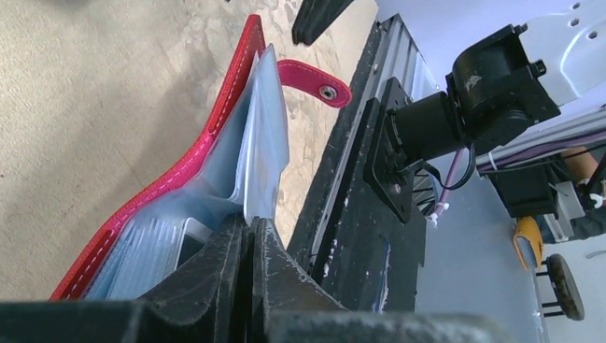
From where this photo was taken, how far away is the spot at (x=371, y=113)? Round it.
about 43 cm

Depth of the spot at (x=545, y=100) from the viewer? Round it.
about 35 cm

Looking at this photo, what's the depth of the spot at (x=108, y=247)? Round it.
about 12 cm

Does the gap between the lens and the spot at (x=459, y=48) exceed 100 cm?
no

